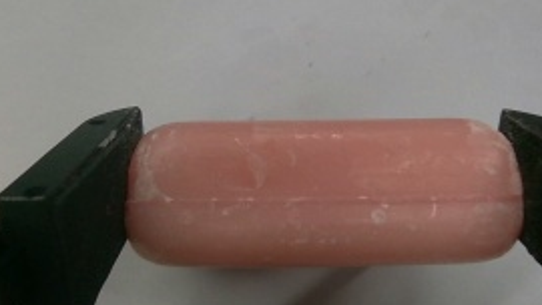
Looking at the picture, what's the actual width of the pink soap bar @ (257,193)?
roughly 2.7 cm

